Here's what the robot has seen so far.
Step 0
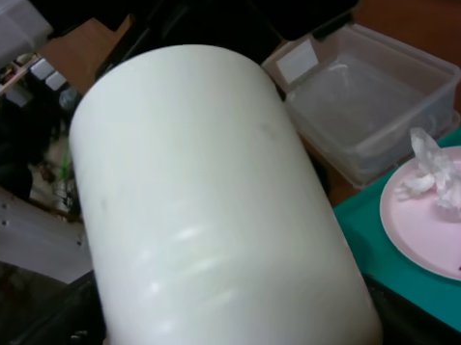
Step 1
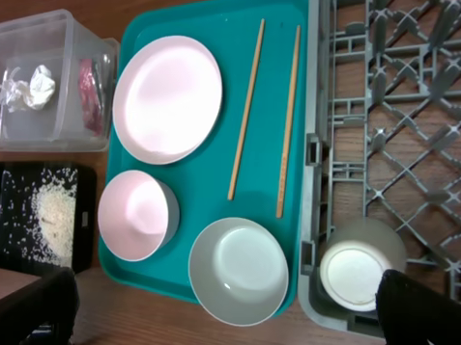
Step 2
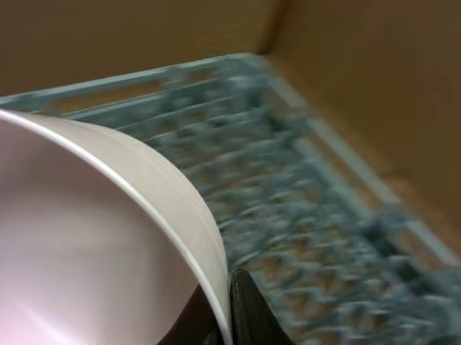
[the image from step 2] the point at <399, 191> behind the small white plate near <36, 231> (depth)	45 centimeters
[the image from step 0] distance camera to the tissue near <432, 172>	40 centimeters
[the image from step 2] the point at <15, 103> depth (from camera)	33 centimeters
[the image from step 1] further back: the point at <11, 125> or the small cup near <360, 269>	the point at <11, 125>
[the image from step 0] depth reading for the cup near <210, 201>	7 centimeters
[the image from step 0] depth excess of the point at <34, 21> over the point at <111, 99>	11 centimeters
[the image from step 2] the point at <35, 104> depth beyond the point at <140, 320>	23 centimeters
